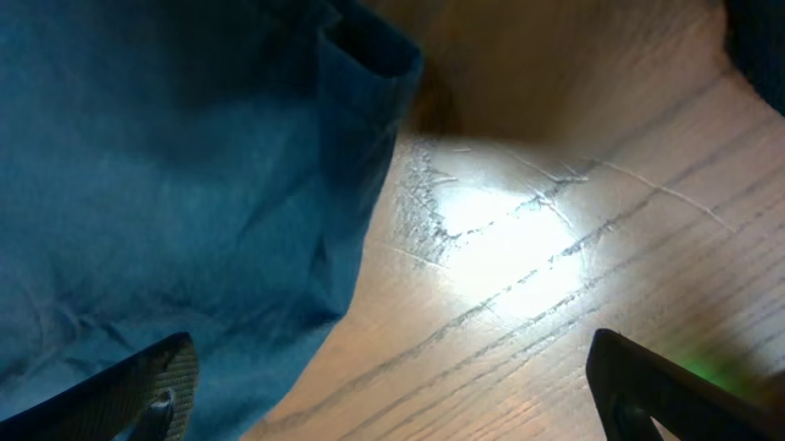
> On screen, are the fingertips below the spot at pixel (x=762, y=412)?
No.
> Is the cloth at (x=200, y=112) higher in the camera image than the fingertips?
Yes.
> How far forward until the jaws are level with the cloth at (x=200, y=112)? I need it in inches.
2 inches.
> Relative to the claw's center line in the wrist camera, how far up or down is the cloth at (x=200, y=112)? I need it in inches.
2 inches up.
